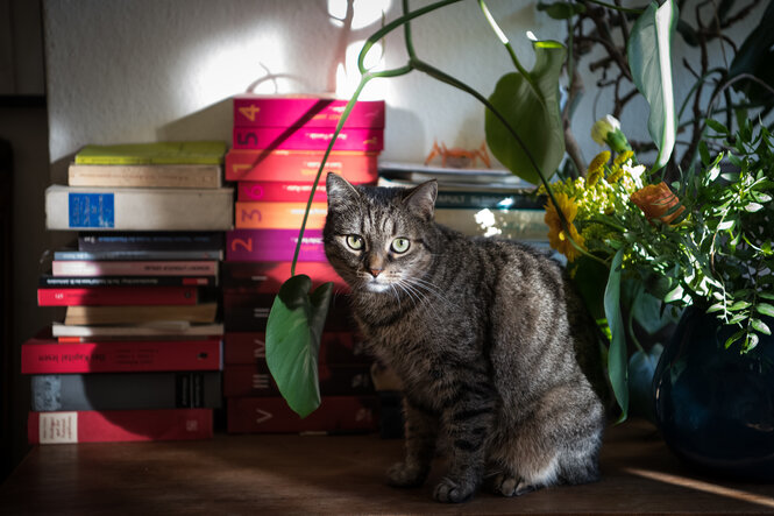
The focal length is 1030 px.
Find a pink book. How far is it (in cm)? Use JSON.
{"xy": [120, 425], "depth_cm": 118.5}
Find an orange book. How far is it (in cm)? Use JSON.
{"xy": [299, 165], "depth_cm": 121.9}
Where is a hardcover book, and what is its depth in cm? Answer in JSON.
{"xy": [119, 357], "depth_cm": 117.7}
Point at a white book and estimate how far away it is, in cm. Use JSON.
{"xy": [139, 209], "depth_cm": 118.4}
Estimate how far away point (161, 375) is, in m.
1.19
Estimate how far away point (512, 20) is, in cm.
131.9
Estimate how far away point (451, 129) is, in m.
1.33
